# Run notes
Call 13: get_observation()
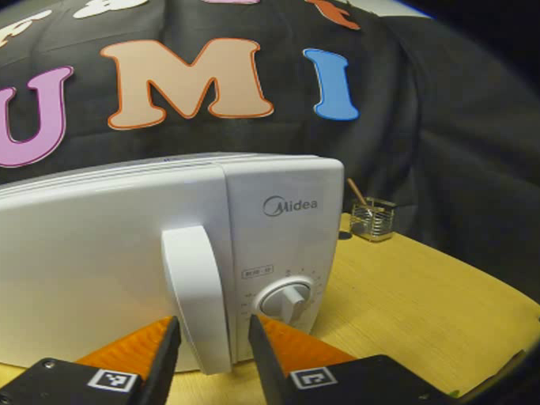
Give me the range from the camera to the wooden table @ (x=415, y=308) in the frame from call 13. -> 28.9 cm.
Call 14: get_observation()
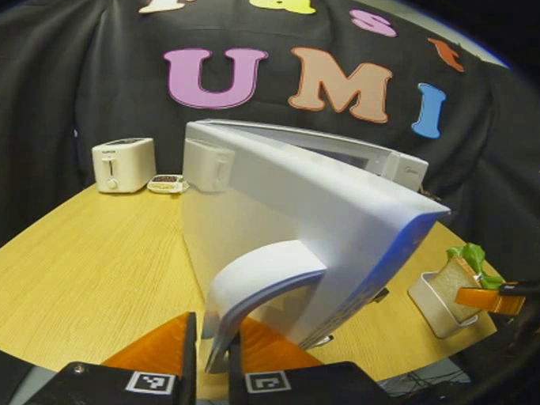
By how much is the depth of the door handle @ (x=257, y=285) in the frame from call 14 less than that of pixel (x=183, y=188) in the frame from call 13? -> 2.4 cm.
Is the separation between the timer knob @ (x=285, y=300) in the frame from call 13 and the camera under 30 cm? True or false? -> True.
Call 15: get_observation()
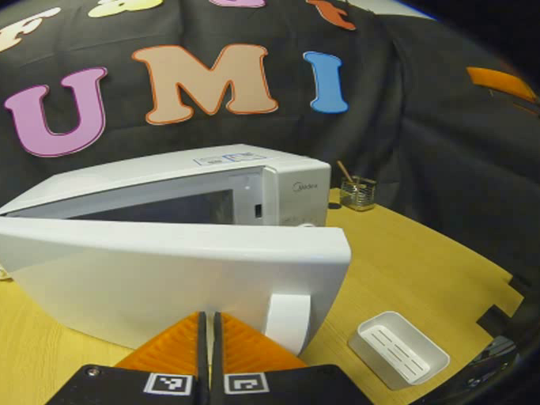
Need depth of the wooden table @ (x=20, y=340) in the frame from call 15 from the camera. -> 18.7 cm.
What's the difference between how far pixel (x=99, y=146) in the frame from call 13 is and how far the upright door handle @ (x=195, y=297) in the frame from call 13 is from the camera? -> 31.0 cm.
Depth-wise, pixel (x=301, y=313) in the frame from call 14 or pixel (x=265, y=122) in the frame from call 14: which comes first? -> Pixel (x=301, y=313) in the frame from call 14.
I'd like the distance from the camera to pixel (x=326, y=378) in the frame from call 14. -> 6.8 cm.
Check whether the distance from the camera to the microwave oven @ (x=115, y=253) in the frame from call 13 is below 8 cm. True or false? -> False.
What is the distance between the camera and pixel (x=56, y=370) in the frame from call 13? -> 4.3 cm.
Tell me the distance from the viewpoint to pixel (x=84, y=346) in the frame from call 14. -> 16.2 cm.
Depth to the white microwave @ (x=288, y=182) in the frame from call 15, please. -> 27.2 cm.
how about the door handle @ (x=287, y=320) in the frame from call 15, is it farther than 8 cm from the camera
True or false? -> True.
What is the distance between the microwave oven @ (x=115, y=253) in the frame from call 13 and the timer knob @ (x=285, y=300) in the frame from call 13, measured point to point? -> 11.1 cm.
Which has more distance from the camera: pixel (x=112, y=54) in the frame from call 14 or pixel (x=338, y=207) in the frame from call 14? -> Pixel (x=112, y=54) in the frame from call 14.
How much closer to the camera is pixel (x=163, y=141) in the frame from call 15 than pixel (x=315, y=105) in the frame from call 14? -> 15.7 cm.
